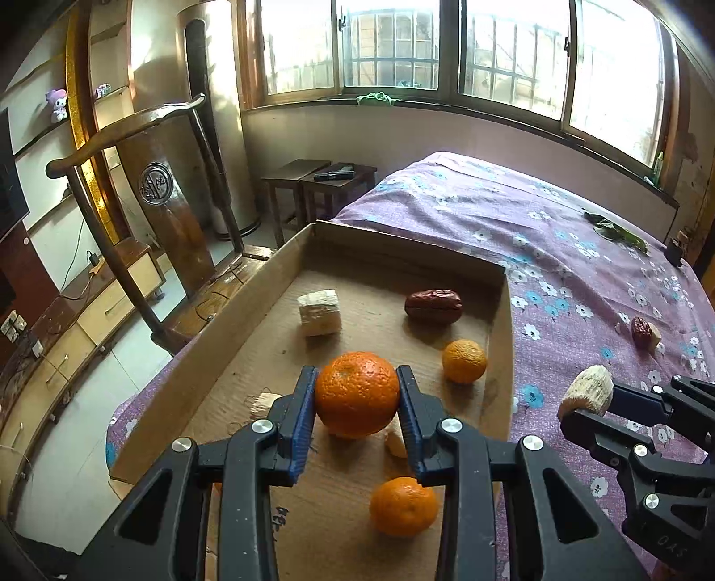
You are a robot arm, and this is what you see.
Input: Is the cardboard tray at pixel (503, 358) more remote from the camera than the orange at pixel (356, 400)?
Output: yes
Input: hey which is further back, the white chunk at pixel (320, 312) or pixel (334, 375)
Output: white chunk at pixel (320, 312)
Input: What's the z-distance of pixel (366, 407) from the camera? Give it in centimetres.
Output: 9.7
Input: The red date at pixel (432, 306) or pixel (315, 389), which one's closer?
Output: pixel (315, 389)
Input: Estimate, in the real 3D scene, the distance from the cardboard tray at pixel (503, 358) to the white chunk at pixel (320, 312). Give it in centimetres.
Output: 14.0
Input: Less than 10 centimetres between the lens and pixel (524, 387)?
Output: no
